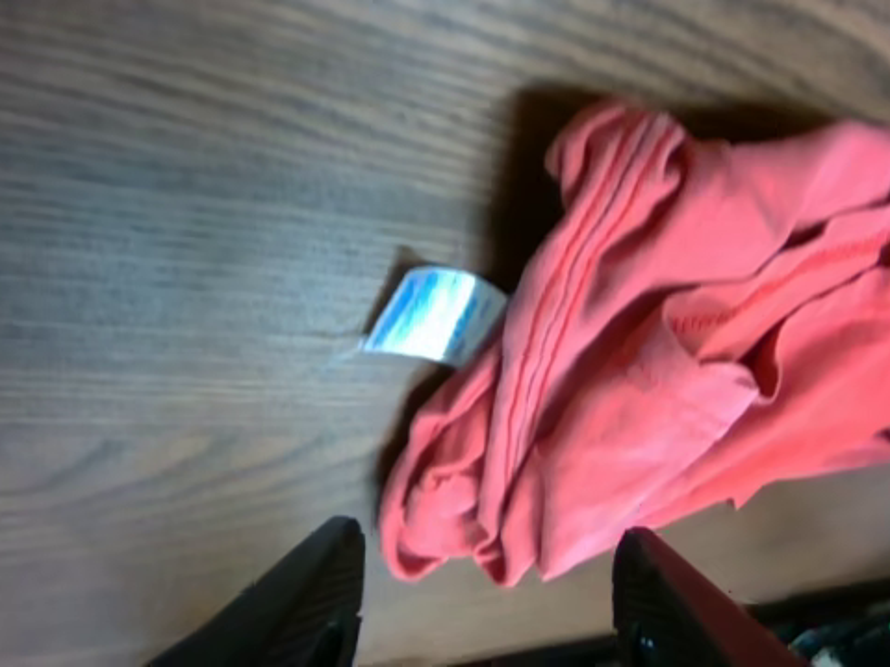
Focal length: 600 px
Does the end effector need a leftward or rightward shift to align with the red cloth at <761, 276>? The red cloth at <761, 276>? right.
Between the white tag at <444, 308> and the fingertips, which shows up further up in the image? The white tag at <444, 308> is further up in the image.
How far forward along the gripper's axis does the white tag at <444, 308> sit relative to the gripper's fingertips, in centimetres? 9.3 cm in the pointing direction.
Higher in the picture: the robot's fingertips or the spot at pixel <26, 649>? In the picture, the robot's fingertips appear higher than the spot at pixel <26, 649>.
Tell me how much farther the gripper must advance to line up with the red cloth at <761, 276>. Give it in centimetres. 7.0 cm in the pointing direction.
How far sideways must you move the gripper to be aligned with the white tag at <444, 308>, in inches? My estimate is 0.5 in to the left.
